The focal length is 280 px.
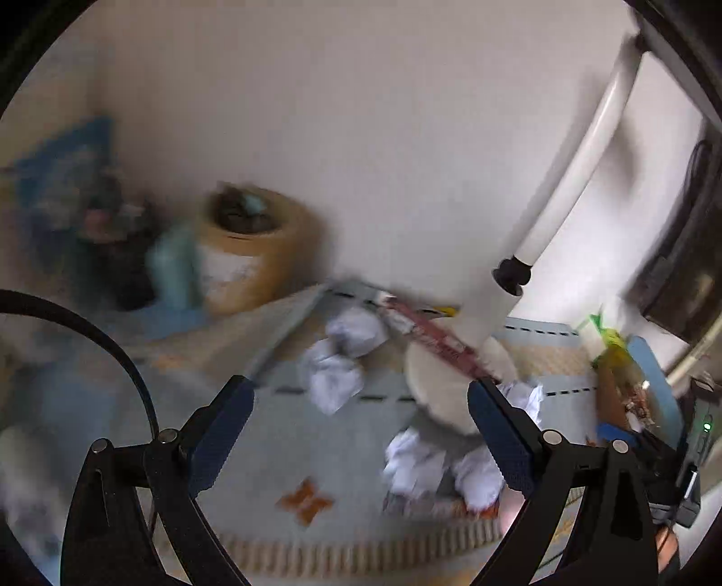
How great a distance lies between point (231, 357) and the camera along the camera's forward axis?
0.656 feet

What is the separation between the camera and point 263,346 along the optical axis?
0.22 metres

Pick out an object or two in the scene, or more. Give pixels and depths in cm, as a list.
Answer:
- brown pen cup [256, 252]: 20.4 cm
- long red wrapper [433, 335]: 29.1 cm

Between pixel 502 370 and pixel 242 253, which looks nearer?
pixel 242 253

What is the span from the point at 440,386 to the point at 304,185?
242 millimetres

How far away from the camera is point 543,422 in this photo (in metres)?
0.27

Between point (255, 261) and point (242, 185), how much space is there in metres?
0.10

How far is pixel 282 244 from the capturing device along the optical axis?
0.22 m

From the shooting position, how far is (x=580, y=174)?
0.16m

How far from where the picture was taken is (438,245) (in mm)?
311

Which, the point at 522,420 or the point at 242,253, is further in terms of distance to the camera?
the point at 242,253

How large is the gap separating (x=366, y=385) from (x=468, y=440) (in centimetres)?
12.1

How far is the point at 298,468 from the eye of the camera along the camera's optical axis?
0.19m

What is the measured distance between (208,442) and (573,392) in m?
0.48

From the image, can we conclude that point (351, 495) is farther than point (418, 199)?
No

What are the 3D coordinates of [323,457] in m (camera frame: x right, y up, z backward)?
(-0.028, -0.128, -0.200)

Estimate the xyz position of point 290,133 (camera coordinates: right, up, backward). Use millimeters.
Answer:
(-62, 153, -215)

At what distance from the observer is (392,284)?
0.35 meters
